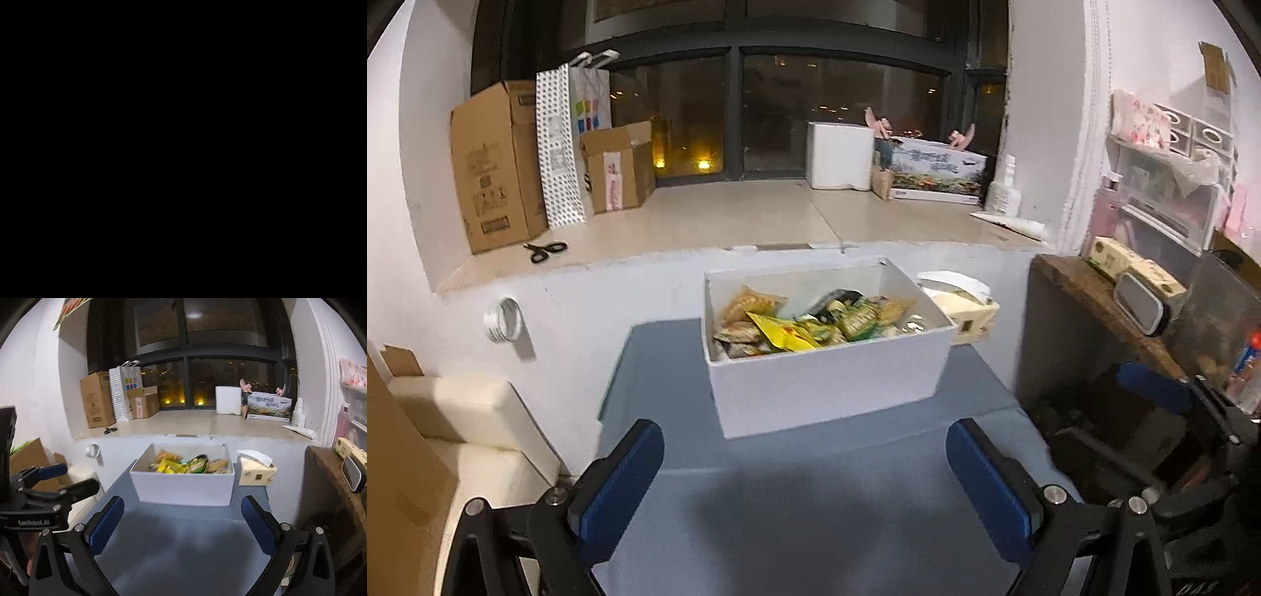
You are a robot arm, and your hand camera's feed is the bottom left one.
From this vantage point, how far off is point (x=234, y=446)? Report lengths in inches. 21.4 inches
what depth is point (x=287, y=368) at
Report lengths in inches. 25.2 inches
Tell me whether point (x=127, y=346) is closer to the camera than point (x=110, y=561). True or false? false
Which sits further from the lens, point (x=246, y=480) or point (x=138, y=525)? point (x=246, y=480)
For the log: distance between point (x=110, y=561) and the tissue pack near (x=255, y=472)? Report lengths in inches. 19.5 inches
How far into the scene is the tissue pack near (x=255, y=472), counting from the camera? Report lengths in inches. 16.3 inches
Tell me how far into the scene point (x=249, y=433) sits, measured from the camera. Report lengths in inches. 21.6 inches
